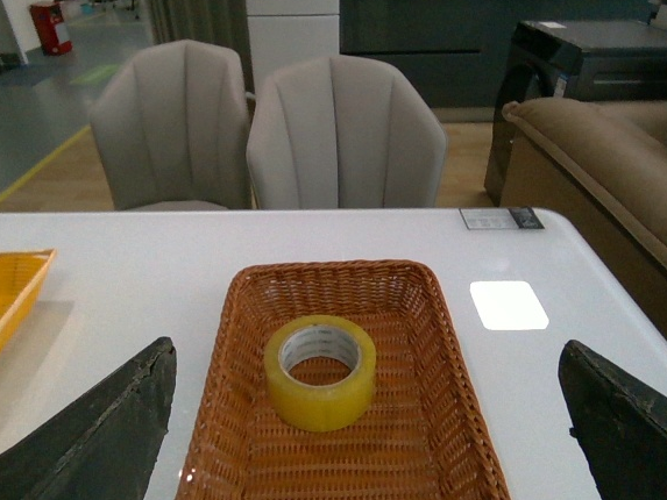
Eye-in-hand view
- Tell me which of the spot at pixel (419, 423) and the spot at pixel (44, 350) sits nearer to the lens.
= spot at pixel (419, 423)
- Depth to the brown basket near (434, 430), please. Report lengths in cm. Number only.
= 43.7
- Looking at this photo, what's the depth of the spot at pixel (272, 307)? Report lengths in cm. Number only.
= 57.7
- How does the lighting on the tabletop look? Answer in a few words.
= Bright and fairly even
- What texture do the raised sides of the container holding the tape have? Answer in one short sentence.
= They have a woven, wicker-like texture.
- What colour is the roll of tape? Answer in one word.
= Yellow
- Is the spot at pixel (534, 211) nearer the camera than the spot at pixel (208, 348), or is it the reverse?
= spot at pixel (208, 348)
